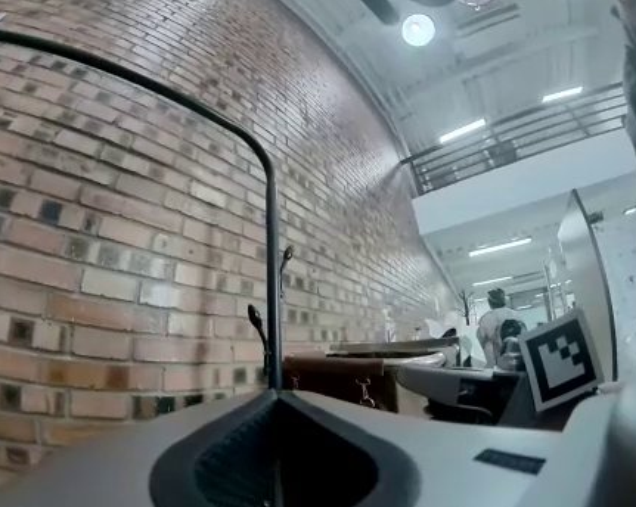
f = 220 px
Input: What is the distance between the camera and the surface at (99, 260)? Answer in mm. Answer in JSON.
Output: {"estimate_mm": 325}
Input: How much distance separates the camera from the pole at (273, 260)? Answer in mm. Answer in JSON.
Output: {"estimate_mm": 409}
